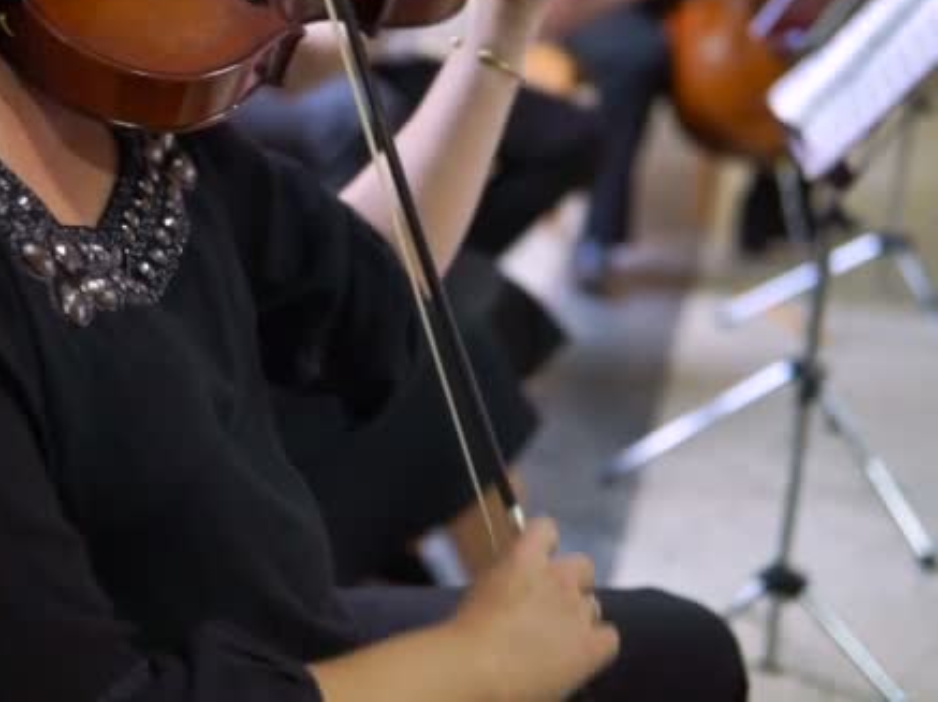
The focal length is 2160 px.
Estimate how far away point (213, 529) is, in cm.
141.2
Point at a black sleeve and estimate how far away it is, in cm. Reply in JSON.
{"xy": [316, 278], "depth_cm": 156.5}
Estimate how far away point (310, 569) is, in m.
1.484
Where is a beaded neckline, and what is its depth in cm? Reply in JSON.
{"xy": [9, 202], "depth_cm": 135.3}
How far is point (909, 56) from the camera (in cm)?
188.0
